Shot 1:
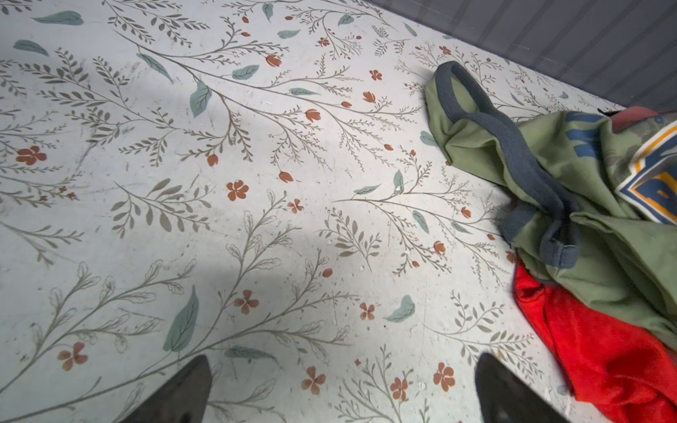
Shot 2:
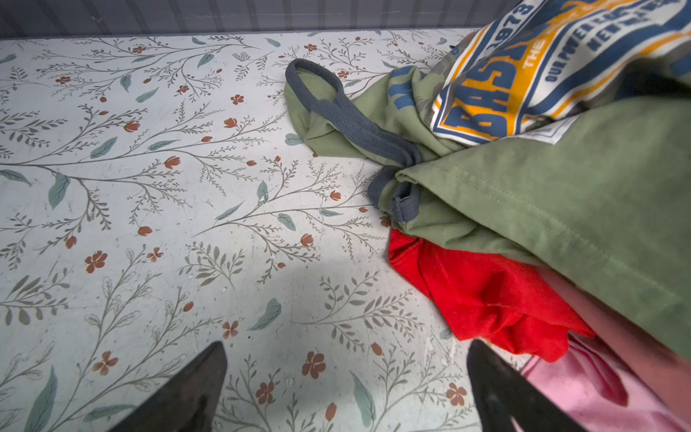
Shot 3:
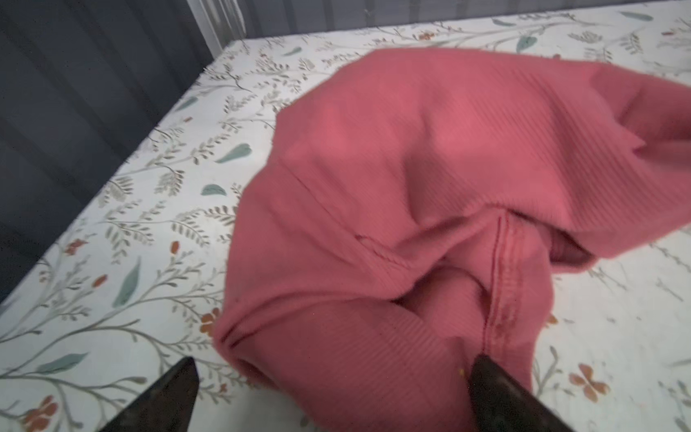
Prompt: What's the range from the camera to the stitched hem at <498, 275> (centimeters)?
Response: 10.3 centimeters.

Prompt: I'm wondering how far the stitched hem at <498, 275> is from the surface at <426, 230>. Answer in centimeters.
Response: 3.0 centimeters.

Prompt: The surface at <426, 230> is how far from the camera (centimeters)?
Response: 11.8 centimeters.

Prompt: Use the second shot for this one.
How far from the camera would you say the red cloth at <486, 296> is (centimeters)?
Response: 18.1 centimeters.

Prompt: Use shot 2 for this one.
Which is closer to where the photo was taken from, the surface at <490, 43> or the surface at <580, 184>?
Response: The surface at <580, 184>.

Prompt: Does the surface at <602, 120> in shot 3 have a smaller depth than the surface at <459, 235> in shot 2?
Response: Yes.

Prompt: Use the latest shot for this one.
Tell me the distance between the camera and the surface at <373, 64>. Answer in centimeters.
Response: 13.8 centimeters.

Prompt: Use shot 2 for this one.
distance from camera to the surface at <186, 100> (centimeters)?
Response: 29.6 centimeters.

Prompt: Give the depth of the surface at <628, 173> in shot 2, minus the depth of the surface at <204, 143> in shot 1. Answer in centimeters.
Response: -8.7 centimeters.

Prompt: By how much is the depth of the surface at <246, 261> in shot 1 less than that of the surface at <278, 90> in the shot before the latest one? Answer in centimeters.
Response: 13.3 centimeters.

